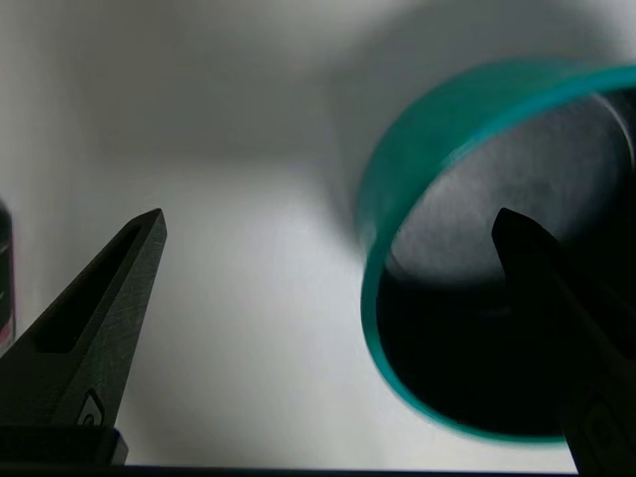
Looking at the spot at pixel (623, 370) and the spot at pixel (464, 201), the camera sits closer to the spot at pixel (623, 370).
The straight-line distance between the spot at pixel (328, 408) and the spot at pixel (568, 299) is 159 millimetres.
Taking depth into account, the spot at pixel (623, 370) and the spot at pixel (464, 254) are 108 millimetres apart.
Of the spot at pixel (125, 295) and the spot at pixel (311, 36), the camera is closer to the spot at pixel (125, 295).
The camera depth at the spot at pixel (464, 254) is 184 millimetres.
Between the spot at pixel (328, 408) and the spot at pixel (568, 299), the one that lies farther from the camera is the spot at pixel (328, 408).
